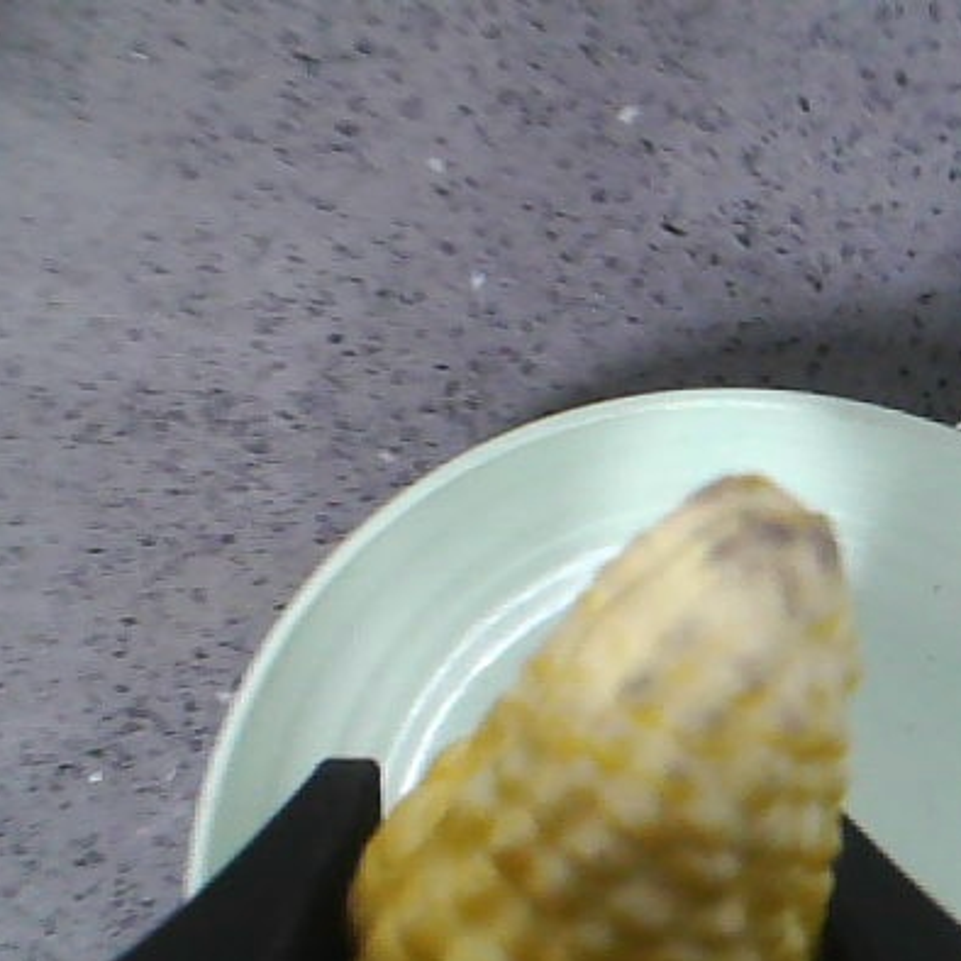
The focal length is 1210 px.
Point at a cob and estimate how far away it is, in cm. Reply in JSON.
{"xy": [591, 903], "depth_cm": 7.7}
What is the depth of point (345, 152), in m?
0.242
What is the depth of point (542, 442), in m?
0.200
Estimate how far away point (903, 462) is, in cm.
18.3
